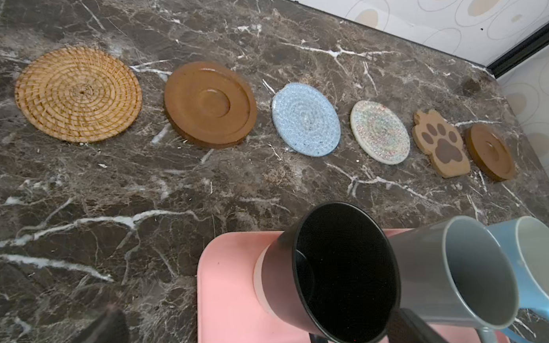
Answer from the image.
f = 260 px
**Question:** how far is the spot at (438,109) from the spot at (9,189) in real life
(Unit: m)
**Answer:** 0.630 meters

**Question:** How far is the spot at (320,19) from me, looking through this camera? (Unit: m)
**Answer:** 0.486 meters

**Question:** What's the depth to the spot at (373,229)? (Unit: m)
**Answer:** 0.208 meters

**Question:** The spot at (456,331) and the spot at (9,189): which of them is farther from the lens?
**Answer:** the spot at (456,331)

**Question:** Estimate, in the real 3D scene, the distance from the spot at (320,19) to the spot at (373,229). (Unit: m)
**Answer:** 0.406 meters

